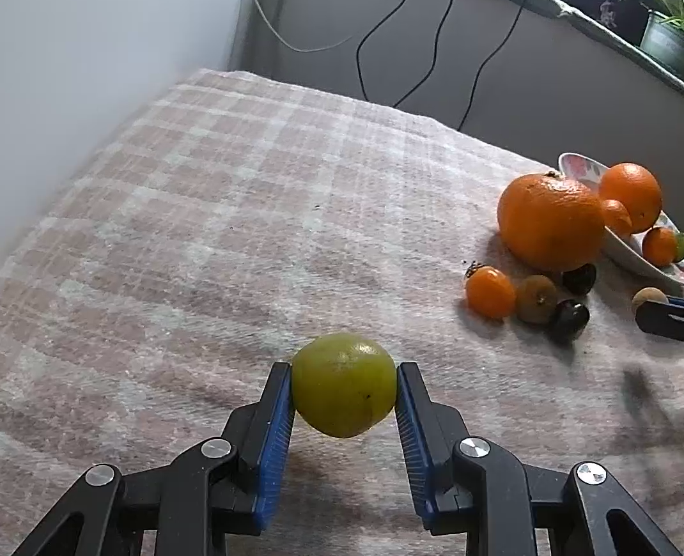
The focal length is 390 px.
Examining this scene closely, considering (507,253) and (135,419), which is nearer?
(135,419)

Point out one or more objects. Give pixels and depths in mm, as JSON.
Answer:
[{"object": "large orange", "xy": [551, 220], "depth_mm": 206}, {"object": "dark fruit", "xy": [578, 278], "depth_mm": 230}, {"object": "floral plate", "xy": [575, 163], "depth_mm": 336}]

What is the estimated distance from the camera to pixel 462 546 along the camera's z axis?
116 mm

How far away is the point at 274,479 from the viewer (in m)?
0.077

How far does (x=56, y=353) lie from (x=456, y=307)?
19.3 centimetres

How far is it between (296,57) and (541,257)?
1.761 feet

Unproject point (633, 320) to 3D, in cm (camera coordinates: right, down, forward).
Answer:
(21.8, 3.3, 23.5)

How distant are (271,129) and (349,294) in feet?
0.536

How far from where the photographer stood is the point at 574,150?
627mm

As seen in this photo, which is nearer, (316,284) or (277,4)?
(316,284)

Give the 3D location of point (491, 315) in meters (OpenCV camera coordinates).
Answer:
(0.079, 0.020, 0.199)

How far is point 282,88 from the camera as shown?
34.1cm

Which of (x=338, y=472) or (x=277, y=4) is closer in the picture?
(x=338, y=472)

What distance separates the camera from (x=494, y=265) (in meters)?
0.235

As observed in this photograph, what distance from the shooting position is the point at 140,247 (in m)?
0.177

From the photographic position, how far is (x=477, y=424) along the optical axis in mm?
154

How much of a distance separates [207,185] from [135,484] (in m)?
0.187

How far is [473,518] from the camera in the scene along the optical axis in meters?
0.065
